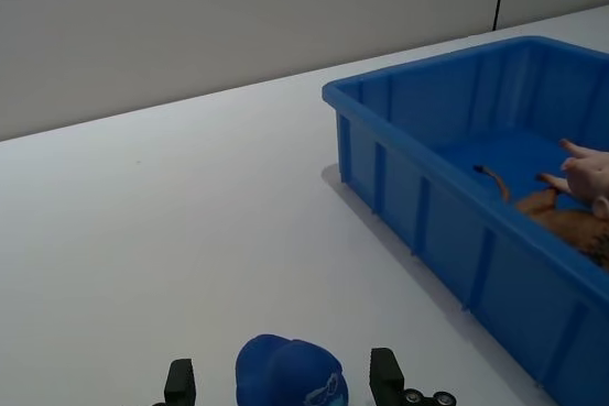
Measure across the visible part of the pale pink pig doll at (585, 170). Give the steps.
Real size: about 2.6 cm
Opposite edges: (577, 199), (591, 150)
Size in pixels = sqrt((591 - 577)^2 + (199 - 150)^2) = 51 px
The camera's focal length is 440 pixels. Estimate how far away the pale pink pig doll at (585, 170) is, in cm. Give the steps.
Distance from the camera = focal length * real size / size in pixels = 440 * 2.6 / 51 = 22.4 cm
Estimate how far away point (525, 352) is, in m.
0.183
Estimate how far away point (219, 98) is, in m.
0.469
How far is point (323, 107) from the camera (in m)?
0.429
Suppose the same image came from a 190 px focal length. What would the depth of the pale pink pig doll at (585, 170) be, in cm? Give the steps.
Distance from the camera = focal length * real size / size in pixels = 190 * 2.6 / 51 = 9.7 cm
